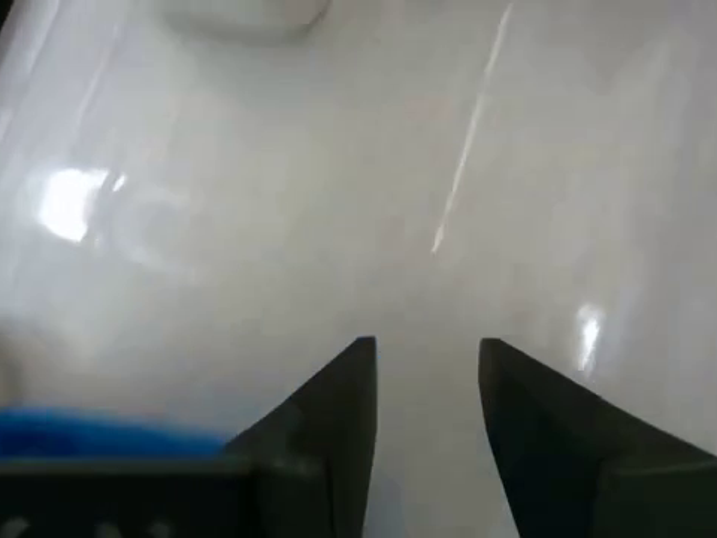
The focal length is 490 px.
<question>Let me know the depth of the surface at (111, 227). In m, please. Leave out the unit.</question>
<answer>0.318</answer>
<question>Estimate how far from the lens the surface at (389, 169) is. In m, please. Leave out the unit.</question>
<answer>0.279</answer>
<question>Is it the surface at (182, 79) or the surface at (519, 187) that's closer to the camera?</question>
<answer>surface at (519, 187)</answer>
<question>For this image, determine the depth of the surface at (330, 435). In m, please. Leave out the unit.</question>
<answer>0.064</answer>
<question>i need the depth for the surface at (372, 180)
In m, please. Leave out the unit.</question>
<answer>0.281</answer>
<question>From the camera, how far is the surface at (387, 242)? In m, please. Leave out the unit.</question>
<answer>0.270</answer>
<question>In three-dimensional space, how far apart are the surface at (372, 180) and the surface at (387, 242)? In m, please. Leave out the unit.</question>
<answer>0.039</answer>
